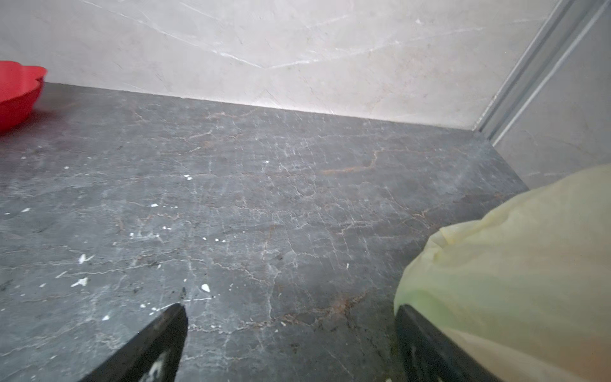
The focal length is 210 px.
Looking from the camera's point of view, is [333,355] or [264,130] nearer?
[333,355]

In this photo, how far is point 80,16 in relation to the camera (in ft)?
1.307

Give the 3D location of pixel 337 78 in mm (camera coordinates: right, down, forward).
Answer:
(86, -202, 410)

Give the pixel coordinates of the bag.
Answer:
(512,264)

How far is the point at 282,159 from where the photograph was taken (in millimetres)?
322

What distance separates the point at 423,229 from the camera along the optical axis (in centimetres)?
24.8

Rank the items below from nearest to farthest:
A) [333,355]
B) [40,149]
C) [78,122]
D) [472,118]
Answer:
[333,355] < [40,149] < [78,122] < [472,118]

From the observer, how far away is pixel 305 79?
1.370 ft

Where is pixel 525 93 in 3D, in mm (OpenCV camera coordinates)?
(398, -155, 363)

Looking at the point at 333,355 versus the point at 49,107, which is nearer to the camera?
the point at 333,355

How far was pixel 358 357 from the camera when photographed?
164mm

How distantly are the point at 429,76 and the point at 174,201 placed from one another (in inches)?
18.24

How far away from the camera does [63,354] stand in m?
0.158

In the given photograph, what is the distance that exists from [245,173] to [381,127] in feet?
0.876

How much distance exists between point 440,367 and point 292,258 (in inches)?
6.23

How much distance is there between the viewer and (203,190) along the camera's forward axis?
0.898 feet

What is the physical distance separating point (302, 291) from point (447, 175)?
0.273 m

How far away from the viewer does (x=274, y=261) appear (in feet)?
0.702
